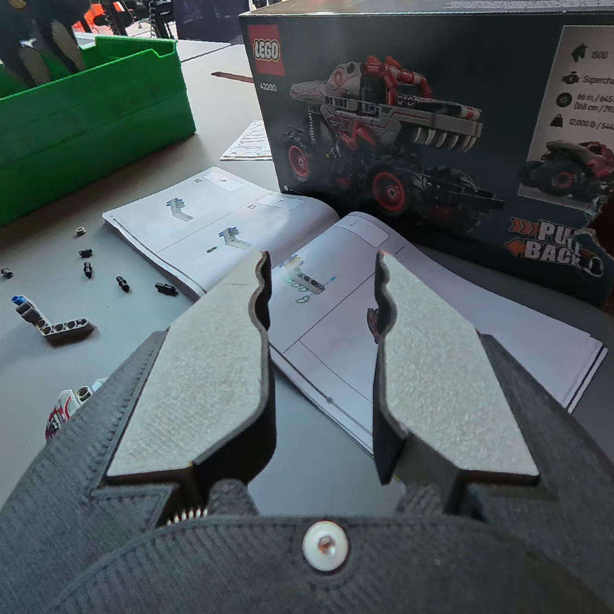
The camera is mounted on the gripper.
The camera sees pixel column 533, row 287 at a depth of 22.4 centimeters.
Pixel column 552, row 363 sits 18.9 centimeters from the camera.
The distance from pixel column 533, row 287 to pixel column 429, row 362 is 18.2 centimeters.
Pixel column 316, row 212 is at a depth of 29.3 centimeters.
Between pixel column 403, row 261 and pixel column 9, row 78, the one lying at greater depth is pixel column 9, row 78.
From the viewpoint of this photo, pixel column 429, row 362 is 8.4 centimeters away.
